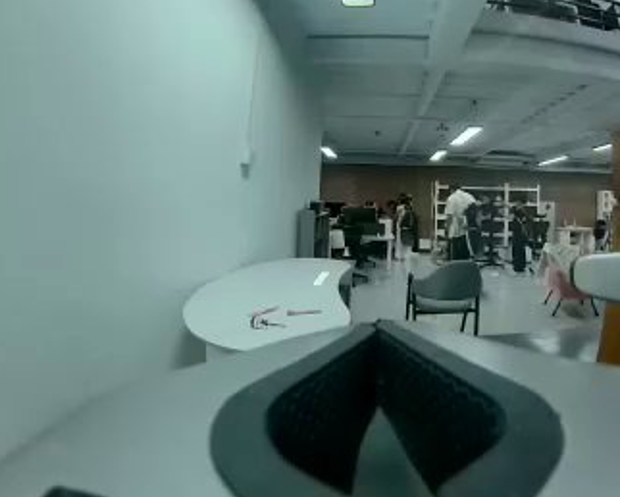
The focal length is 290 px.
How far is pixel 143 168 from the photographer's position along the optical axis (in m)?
0.846

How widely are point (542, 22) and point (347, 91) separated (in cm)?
245.2

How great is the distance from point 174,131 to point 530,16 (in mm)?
2885

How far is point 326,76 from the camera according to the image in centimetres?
301.4

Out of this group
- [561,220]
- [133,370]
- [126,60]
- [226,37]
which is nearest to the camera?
[126,60]

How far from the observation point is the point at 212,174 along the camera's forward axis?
1234 millimetres

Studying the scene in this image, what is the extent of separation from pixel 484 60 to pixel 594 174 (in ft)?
15.422

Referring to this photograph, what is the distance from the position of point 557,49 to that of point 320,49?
2226mm

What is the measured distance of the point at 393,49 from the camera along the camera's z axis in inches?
81.35

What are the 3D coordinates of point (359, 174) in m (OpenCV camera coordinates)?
(0.910, -1.395, 5.356)

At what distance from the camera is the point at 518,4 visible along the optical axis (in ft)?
5.718

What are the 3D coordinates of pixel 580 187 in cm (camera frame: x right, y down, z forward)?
(522.8, -94.1, 411.5)

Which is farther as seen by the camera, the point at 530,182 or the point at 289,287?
the point at 530,182

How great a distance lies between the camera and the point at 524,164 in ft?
14.535

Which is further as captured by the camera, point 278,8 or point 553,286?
point 553,286

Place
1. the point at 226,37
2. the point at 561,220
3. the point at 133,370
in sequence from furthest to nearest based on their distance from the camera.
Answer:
the point at 561,220
the point at 226,37
the point at 133,370

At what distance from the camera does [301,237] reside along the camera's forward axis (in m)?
2.580

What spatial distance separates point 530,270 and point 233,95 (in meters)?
5.784

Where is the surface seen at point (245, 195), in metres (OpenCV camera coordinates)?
(-0.350, -0.275, 1.567)

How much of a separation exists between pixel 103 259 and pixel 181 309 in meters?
0.420

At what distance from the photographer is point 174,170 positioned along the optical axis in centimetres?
98.9

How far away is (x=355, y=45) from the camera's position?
6.994 ft
